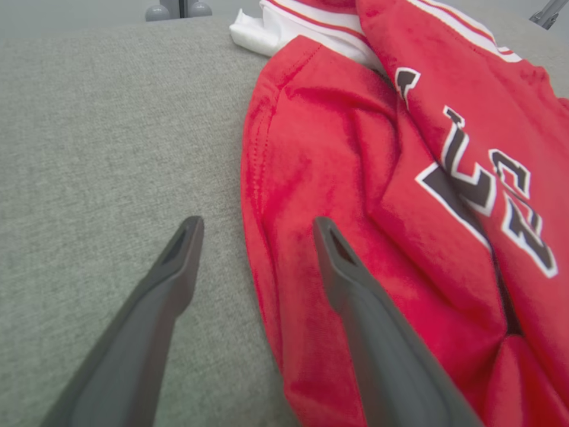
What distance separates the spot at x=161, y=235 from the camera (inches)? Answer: ~4.3 inches
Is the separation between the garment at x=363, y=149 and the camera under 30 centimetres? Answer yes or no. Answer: yes
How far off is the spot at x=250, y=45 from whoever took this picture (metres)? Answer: ~0.177 metres
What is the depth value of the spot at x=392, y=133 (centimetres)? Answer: ~14.8 centimetres
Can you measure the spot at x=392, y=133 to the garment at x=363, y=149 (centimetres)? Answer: ~2.0 centimetres
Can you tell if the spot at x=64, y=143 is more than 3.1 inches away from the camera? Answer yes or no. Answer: yes
